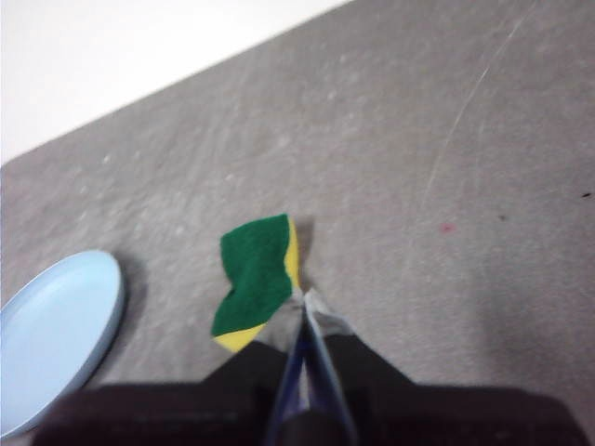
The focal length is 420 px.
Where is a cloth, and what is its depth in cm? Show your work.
Pixel: (256, 277)
Edges: (228, 280), (299, 287)
Size in the image = √((299 − 228)² + (287 − 280)²) = 71 px
Physical size ≈ 5.8 cm
Depth = focal length × physical size / size in the image = 420 × 5.8 / 71 = 34.3 cm
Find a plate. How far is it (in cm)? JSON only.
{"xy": [56, 329], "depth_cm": 43.6}
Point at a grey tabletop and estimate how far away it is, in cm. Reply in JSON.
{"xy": [465, 139], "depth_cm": 35.9}
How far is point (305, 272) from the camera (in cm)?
34.3
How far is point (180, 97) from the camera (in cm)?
73.3
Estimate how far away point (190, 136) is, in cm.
61.4
